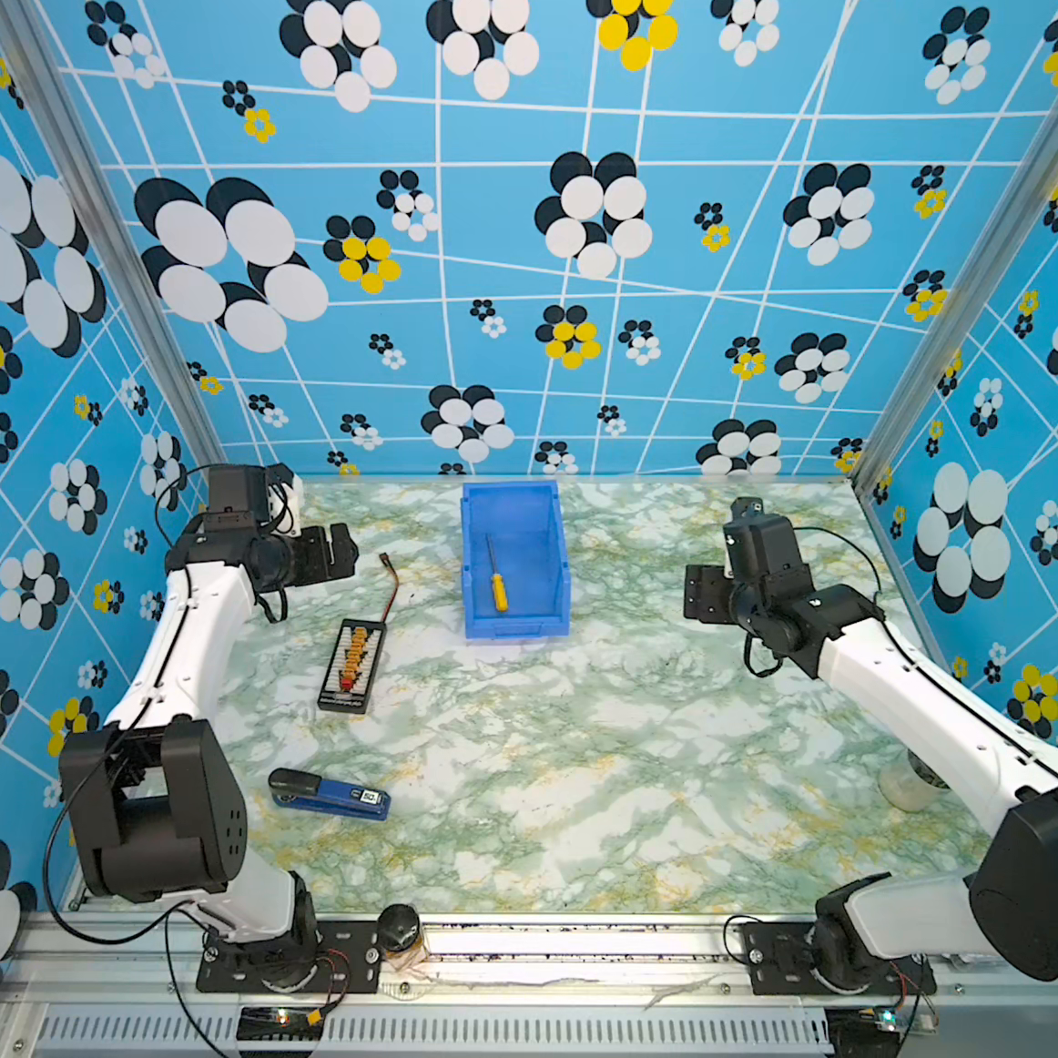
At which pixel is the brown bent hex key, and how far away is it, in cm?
(382, 555), 111.5 cm
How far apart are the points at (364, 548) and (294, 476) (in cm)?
32.5
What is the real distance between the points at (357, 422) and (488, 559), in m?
0.340
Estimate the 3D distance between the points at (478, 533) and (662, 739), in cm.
44.5
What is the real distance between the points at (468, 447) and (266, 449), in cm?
36.7
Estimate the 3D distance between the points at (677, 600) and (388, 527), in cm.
49.8
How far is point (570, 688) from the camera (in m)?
0.968
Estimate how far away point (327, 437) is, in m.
1.207
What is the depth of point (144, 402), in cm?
102.4
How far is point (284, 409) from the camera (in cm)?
115.2
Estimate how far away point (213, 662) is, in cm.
52.7
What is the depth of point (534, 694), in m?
0.959
